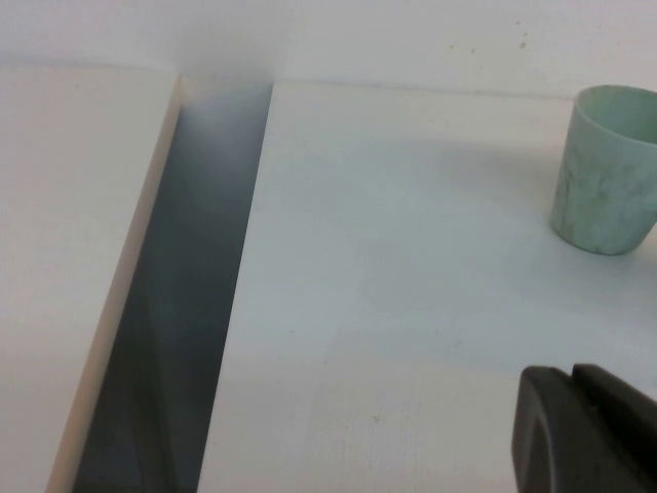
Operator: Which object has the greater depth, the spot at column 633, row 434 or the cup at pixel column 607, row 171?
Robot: the cup at pixel column 607, row 171
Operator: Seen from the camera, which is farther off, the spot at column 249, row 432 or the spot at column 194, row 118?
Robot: the spot at column 194, row 118
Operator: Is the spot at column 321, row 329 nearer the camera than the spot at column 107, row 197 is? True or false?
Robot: true
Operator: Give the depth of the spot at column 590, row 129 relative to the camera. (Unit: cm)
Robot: 36.6 cm
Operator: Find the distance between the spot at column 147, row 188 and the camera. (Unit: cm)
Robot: 44.5 cm
